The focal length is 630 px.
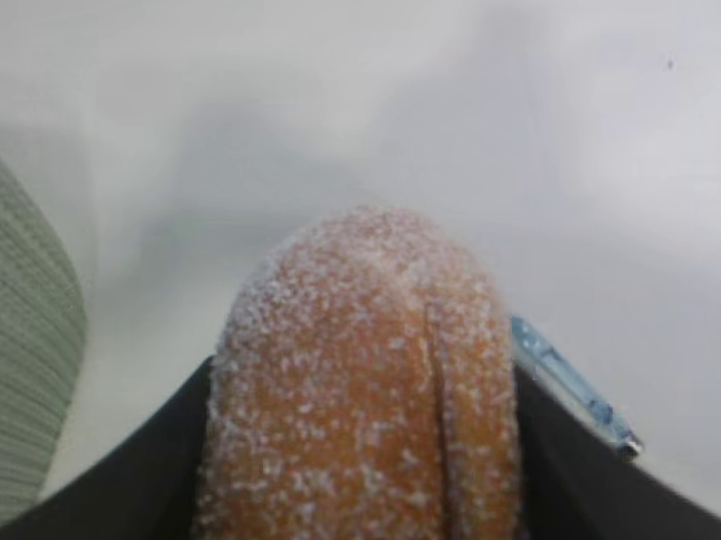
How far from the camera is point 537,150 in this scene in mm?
220

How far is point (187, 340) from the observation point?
8.10 inches

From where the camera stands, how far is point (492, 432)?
0.091m

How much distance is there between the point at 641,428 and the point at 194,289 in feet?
0.466

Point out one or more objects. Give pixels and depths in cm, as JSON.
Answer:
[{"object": "bread", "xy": [360, 413], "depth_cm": 8.3}]

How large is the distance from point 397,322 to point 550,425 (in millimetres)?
26

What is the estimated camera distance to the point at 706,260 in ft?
0.651

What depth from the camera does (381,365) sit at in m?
0.086

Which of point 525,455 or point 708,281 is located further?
point 708,281

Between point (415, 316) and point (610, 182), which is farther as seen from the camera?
point (610, 182)

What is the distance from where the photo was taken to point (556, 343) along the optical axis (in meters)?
0.192

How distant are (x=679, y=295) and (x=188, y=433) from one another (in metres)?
0.160

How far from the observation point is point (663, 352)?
0.620 feet

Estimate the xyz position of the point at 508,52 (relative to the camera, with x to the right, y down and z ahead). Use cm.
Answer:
(5.6, -8.3, 23.9)

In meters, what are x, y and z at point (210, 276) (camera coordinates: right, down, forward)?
(-0.051, 0.002, 0.214)

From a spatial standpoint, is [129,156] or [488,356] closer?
[488,356]

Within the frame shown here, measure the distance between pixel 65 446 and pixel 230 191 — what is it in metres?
0.098

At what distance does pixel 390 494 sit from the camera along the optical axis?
0.081m
